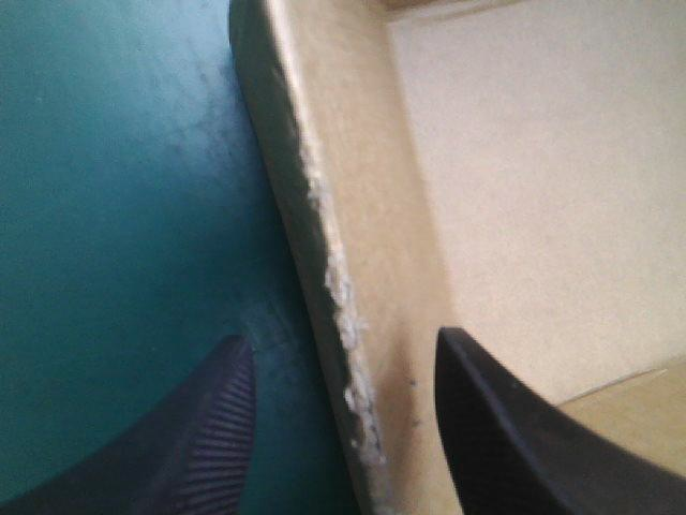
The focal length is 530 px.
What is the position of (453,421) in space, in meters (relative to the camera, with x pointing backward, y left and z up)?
(-0.104, -0.023, -0.037)

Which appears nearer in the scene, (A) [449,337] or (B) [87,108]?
(A) [449,337]

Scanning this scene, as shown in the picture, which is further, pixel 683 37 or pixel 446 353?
pixel 683 37

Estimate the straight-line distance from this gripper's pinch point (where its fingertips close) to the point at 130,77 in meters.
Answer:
0.125

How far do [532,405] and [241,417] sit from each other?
5.5cm

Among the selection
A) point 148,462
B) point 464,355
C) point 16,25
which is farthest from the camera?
point 16,25

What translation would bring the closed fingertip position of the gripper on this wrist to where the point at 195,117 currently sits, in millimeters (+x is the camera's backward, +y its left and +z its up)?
(-65, 51, 71)

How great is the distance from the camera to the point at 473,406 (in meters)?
0.092

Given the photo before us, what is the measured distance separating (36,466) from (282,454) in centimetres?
8.7

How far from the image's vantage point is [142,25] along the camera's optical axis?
0.588ft

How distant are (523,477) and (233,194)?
0.143 metres

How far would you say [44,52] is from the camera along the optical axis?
0.173 metres

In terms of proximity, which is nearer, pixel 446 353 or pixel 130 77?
pixel 446 353

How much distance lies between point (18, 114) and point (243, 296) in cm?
9.5

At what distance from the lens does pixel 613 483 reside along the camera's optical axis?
0.063 m

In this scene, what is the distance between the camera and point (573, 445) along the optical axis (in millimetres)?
73

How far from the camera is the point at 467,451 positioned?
3.80 inches

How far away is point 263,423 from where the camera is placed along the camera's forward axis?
0.203 metres

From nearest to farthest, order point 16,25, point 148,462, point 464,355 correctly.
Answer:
point 148,462
point 464,355
point 16,25

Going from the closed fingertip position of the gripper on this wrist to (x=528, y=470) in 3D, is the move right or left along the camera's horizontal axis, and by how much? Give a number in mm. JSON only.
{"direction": "right", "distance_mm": 22}

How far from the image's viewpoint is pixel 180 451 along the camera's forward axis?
0.239ft

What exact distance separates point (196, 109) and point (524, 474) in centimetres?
15.6

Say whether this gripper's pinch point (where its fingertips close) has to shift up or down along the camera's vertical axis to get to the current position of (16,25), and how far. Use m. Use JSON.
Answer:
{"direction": "up", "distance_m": 0.097}

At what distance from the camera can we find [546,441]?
74mm

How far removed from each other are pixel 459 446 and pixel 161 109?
0.469ft

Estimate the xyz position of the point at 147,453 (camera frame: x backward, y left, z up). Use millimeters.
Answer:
(-73, 26, -30)

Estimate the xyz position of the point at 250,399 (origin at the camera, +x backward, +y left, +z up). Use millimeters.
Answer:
(-112, 19, -36)
